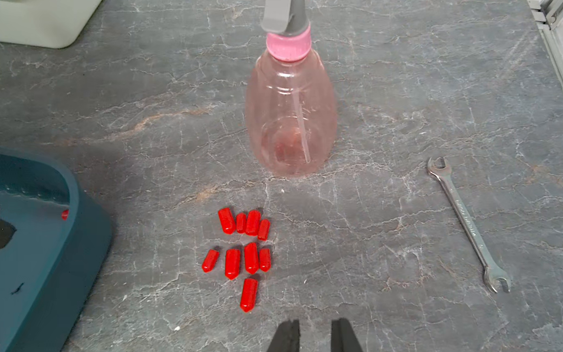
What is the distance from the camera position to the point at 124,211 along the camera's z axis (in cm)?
28.6

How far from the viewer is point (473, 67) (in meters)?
0.354

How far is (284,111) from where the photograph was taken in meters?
0.222

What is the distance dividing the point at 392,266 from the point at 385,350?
0.065 meters

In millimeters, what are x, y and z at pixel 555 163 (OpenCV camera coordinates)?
(316, -14, 282)

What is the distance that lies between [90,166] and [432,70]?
1.377ft

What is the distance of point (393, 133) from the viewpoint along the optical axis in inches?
12.23

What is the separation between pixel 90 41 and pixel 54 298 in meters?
0.320

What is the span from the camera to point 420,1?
420 millimetres

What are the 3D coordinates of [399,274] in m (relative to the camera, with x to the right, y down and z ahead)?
(0.109, 0.084, 0.240)

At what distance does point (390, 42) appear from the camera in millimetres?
381

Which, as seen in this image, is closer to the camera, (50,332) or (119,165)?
(50,332)

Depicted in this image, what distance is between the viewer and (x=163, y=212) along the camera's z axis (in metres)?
0.283

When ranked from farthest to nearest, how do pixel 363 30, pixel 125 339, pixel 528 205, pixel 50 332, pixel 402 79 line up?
pixel 363 30, pixel 402 79, pixel 528 205, pixel 125 339, pixel 50 332

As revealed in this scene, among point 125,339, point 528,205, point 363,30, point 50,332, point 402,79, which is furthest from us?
point 363,30

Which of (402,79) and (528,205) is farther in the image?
(402,79)

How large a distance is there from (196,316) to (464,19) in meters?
0.512

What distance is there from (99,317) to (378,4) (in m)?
0.497

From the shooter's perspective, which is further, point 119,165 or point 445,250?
point 119,165

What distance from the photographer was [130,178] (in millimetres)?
302

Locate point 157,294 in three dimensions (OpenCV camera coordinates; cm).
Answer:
(-10.4, 9.5, 24.9)

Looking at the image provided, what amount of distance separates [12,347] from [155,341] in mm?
81

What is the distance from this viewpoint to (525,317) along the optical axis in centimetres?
21.7
